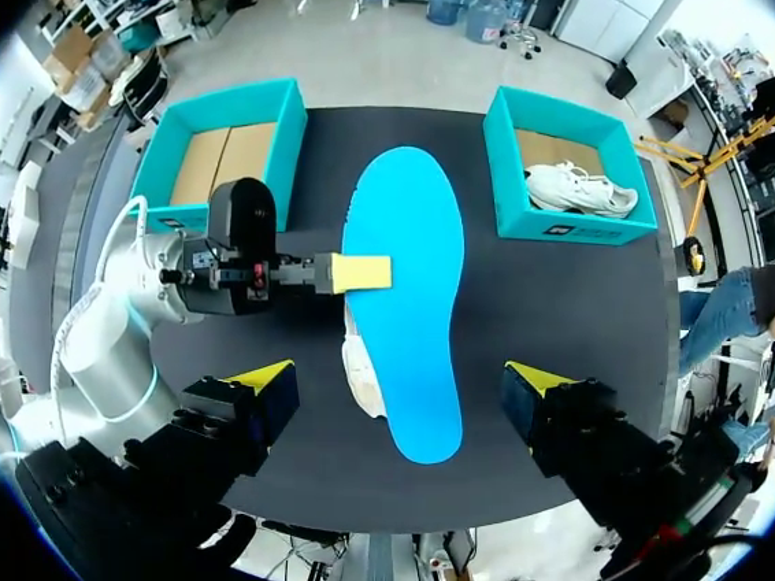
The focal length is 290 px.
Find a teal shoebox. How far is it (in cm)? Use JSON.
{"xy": [533, 129], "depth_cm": 61.7}
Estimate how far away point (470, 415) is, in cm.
48.4
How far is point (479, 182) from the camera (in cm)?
59.1
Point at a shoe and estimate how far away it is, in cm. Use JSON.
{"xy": [563, 185], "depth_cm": 51.4}
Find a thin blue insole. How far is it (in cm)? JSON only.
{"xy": [404, 215], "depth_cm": 20.2}
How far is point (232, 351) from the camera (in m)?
0.49
